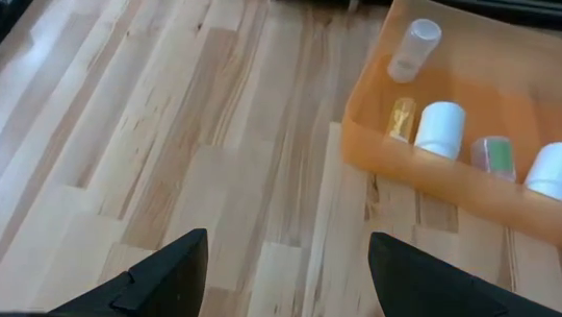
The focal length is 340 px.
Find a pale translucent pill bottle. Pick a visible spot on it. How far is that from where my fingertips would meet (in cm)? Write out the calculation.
Where the fingertips would meet: at (293, 249), depth ≈ 11.0 cm
Pale translucent pill bottle: at (423, 34), depth ≈ 32.9 cm
Ahead = object depth - fingertip depth = 32.9 - 11.0 = 21.9 cm
Right of the fingertips ≈ 14.8 cm
Down from the fingertips ≈ -17.2 cm
Straight-line distance = √(ahead² + right² + down²) = √(21.9² + 14.8² + (-17.2)²) = 31.5 cm
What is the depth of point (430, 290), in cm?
7.4
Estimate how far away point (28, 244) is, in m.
0.302
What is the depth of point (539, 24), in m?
0.420
